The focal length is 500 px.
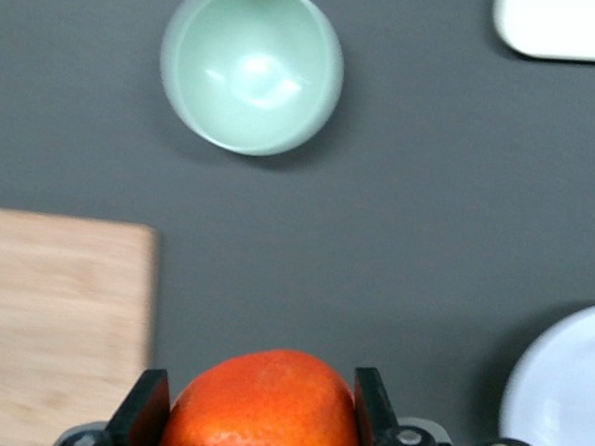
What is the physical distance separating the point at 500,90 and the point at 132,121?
333mm

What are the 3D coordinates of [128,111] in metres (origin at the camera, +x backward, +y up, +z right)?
(-0.455, 0.102, -0.155)

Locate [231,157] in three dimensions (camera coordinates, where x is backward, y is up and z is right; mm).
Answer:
(-456, 60, -61)

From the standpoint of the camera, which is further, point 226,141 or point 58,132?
point 58,132

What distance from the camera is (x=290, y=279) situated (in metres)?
0.467

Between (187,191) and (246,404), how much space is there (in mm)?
346

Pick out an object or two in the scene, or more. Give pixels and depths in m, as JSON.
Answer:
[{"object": "orange", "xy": [254, 438], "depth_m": 0.127}]

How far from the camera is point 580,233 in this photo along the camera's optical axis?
455 millimetres

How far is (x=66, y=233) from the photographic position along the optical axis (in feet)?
1.494

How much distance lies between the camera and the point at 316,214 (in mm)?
459

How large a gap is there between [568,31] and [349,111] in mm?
199

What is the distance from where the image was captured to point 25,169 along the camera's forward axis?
46.3 cm

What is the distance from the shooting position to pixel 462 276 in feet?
1.517

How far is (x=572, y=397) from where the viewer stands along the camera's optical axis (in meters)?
0.463

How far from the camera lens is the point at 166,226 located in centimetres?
46.5

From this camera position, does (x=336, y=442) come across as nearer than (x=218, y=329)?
Yes

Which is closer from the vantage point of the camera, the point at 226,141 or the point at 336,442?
the point at 336,442

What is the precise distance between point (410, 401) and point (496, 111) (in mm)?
281
